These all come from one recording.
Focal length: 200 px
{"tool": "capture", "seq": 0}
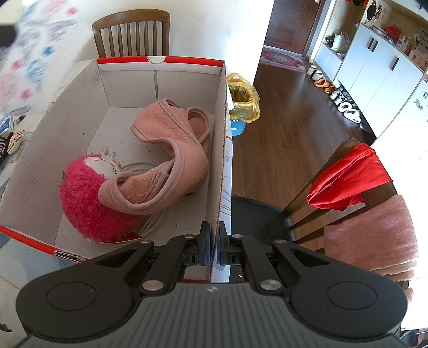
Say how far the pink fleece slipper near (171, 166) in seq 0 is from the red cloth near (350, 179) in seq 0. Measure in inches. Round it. 14 inches.
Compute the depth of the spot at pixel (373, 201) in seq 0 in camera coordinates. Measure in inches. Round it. 12 inches.
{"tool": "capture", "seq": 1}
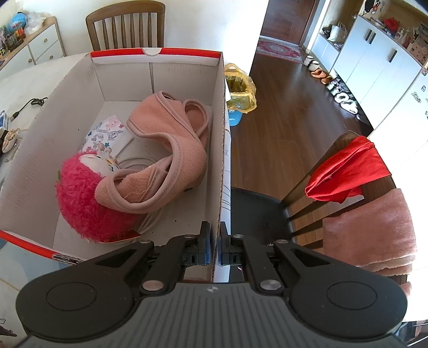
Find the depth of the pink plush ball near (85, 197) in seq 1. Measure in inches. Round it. 6 inches.
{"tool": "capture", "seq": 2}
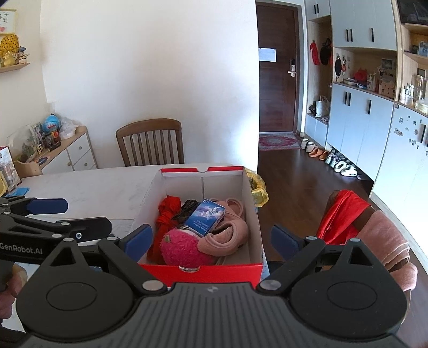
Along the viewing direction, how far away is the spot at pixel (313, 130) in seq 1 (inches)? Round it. 55 inches.
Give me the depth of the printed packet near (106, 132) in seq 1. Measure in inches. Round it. 11 inches.
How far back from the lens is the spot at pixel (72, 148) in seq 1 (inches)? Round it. 9 inches.
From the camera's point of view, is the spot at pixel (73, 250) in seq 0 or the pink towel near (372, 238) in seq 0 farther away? The pink towel near (372, 238) in seq 0.
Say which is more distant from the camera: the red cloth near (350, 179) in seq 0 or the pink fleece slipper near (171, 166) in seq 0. The red cloth.
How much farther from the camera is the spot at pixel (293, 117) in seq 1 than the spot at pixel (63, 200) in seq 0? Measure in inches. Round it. 51 inches.
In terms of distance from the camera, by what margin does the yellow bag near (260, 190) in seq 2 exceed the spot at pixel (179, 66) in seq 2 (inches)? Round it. 8 inches.
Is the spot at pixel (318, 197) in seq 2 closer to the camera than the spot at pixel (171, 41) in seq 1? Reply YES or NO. NO.
